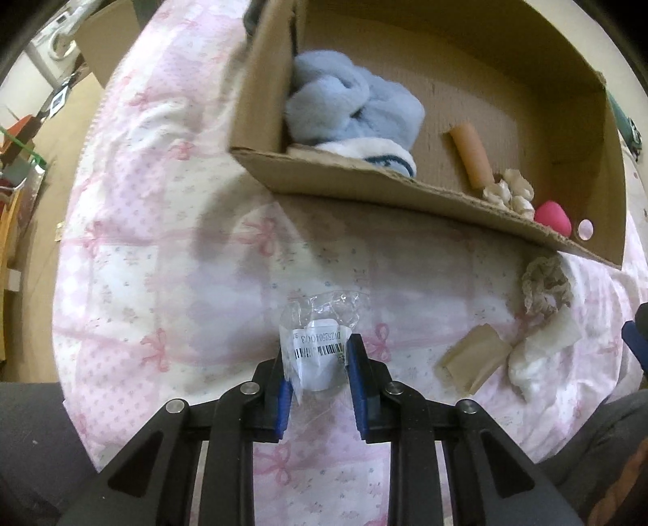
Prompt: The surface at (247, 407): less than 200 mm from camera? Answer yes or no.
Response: Yes.

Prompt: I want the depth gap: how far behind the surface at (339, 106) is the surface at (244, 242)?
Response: 26 mm.

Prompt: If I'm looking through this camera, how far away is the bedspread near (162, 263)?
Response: 121 mm.

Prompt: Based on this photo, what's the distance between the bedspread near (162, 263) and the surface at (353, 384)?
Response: 118 mm.

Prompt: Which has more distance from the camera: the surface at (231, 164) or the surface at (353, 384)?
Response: The surface at (231, 164).

